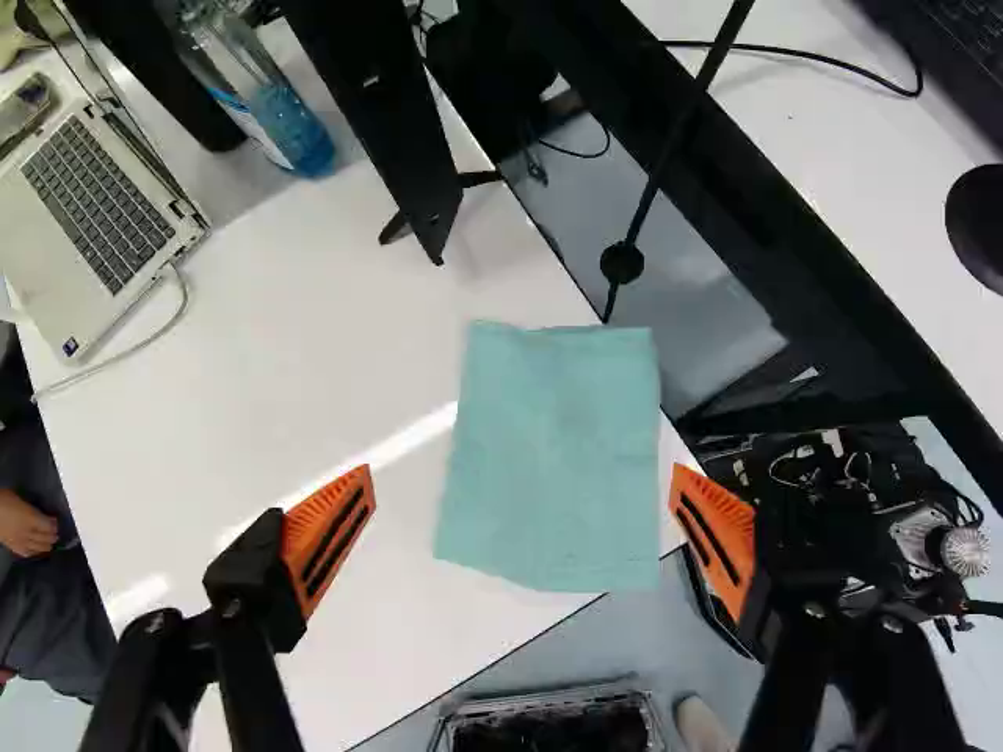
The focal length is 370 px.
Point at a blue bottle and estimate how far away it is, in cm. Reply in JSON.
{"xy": [221, 47], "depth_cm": 29.9}
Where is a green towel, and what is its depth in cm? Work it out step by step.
Pixel: (552, 481)
Opposite edges: (544, 590), (555, 330)
Apparent size = √((555 - 544)² + (590 - 330)²) = 260 px
True size ≈ 24.1 cm
Distance from the camera = focal length · true size / apparent size = 370 · 24.1 / 260 = 34.3 cm
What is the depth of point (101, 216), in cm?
42.5
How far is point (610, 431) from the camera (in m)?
0.348
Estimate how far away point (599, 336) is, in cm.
36.0
